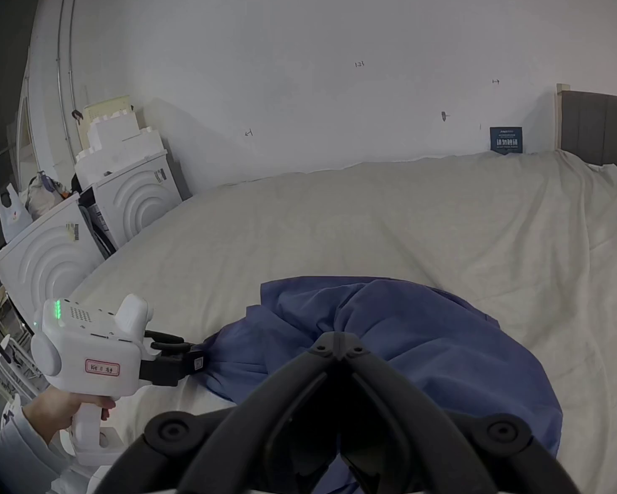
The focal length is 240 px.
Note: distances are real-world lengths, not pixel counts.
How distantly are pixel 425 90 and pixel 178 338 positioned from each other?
1.15 m

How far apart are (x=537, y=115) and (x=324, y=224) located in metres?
1.13

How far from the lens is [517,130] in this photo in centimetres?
69.9

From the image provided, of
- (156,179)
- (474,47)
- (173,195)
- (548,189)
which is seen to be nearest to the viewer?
(548,189)

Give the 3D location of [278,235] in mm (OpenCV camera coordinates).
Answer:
(-73, -27, 572)

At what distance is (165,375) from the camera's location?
0.736 feet

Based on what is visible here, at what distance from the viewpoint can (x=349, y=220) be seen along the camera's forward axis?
1.778 feet

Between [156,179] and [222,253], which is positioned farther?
[156,179]

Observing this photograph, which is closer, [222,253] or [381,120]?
[222,253]

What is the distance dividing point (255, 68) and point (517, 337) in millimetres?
1364

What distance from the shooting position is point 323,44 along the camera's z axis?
31.82 inches

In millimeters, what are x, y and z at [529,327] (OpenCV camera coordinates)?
(260, 105, 193)

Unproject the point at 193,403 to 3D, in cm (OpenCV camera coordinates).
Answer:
(-15.8, 20.6, 25.1)

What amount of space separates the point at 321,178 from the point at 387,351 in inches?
31.34

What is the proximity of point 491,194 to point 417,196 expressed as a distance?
19.8cm

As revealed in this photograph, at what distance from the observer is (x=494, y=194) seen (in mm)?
459

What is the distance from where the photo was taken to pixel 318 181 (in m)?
0.89

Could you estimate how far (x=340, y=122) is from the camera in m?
0.99

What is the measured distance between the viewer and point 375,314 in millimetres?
265

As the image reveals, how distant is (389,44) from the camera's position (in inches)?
28.43

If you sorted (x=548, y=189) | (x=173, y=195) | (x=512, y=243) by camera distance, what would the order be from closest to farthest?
(x=512, y=243)
(x=548, y=189)
(x=173, y=195)

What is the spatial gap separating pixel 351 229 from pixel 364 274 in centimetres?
15.9

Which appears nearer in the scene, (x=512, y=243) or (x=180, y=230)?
(x=512, y=243)
